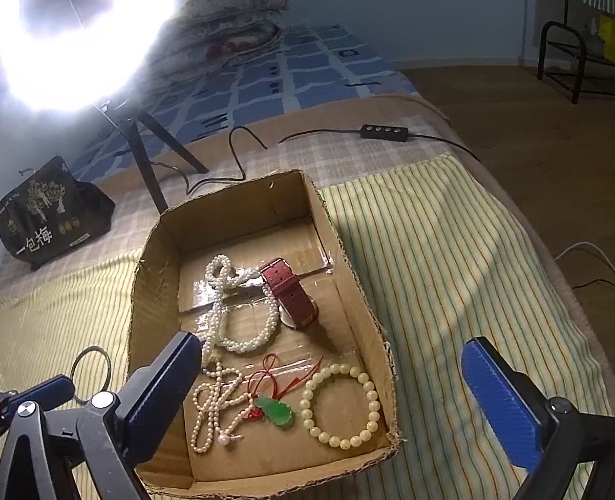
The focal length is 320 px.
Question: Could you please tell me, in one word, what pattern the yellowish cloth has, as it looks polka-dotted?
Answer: Striped

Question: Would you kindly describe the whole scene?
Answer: An open cardboard box holding white beaded jewellery, a green pendant on a red cord and an item with a red strap sits on layered fabrics in a bedroom. A bright light on a stand shines from the upper left, with a dark bag and a black cable nearby. Gripper fingers with blue pads reach in from the lower edges, and a brown floor is visible at the right.

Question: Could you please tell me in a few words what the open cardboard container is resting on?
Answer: A cloth-covered bed

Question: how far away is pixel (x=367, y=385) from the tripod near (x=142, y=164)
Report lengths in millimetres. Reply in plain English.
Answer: The actual distance between the tripod near (x=142, y=164) and pixel (x=367, y=385) is close to 385 millimetres.

